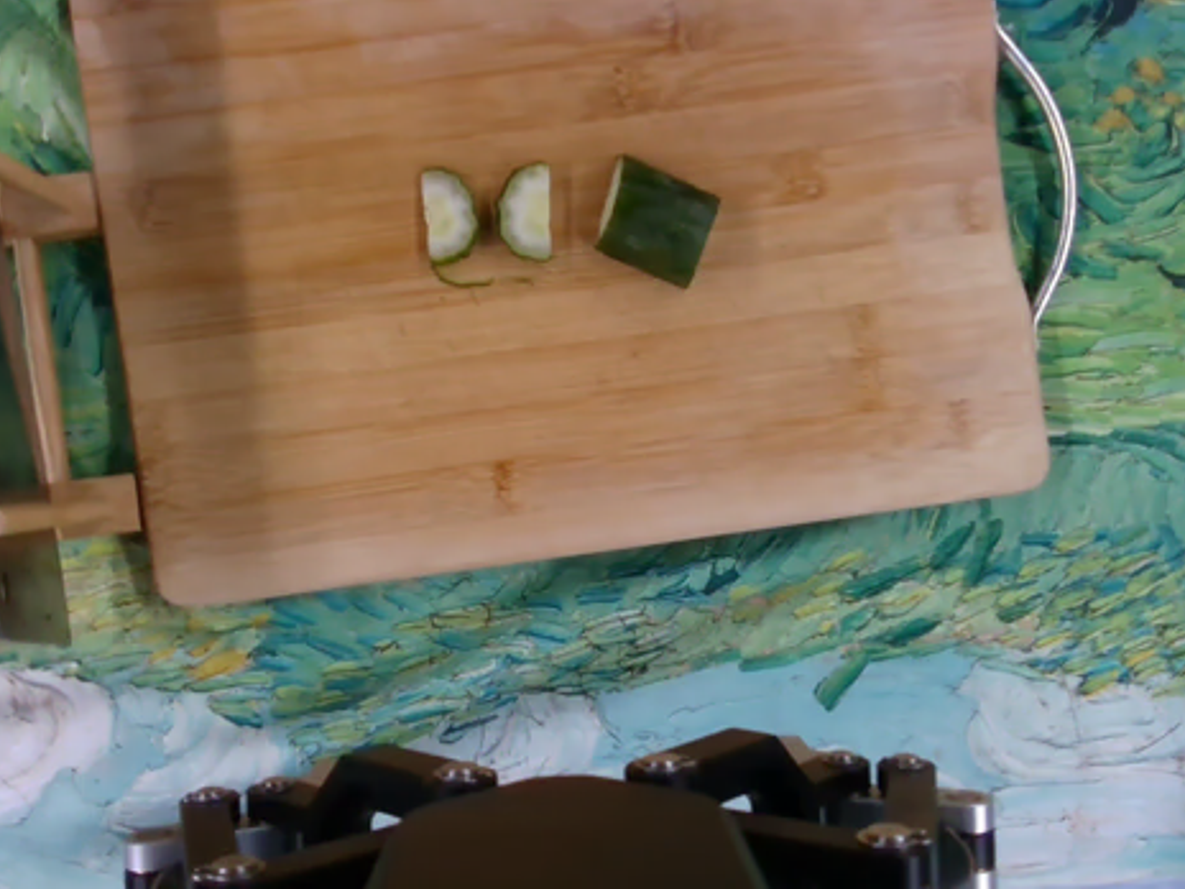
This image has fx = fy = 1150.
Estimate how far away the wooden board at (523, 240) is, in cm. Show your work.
Real span ≈ 33.1 cm
Opposite edges: (115, 291), (1000, 182)
Apparent span = √((1000 − 115)² + (291 − 182)²) = 892 px
Depth = focal length × real span / apparent span = 1150 × 33.1 / 892 = 42.7 cm
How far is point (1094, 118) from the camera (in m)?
0.449
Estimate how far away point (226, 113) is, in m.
0.426
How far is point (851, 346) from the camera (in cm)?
43.4
